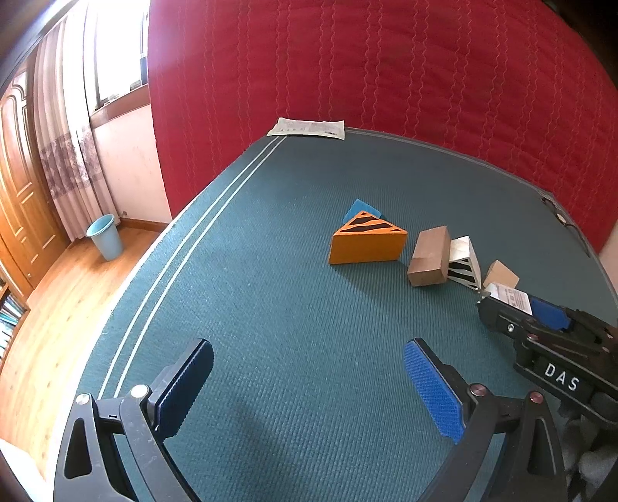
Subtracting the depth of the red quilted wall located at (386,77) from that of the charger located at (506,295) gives -0.229 m.
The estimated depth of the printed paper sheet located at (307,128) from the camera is 0.408 m.
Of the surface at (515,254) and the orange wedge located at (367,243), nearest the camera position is the orange wedge located at (367,243).
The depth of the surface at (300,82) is 0.408 m.
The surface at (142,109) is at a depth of 0.778 m.
